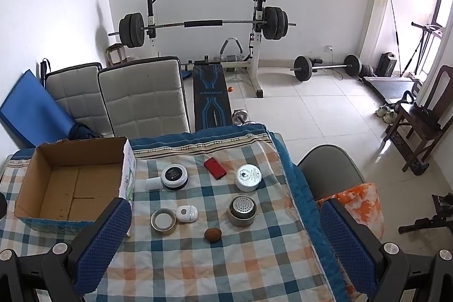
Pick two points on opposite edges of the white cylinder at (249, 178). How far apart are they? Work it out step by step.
Physical size ≈ 6.8 cm
Edge pixels: (235, 178), (261, 178)
Size in the image = 261 − 235 = 26 px
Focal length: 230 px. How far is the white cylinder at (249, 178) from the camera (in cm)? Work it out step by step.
Depth = focal length × physical size / size in the image = 230 × 6.8 / 26 = 60.2 cm
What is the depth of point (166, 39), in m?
2.132
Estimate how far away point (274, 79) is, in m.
2.420
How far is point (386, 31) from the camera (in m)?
2.261
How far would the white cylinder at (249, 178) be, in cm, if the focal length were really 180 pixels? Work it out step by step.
Depth = focal length × physical size / size in the image = 180 × 6.8 / 26 = 47.1 cm
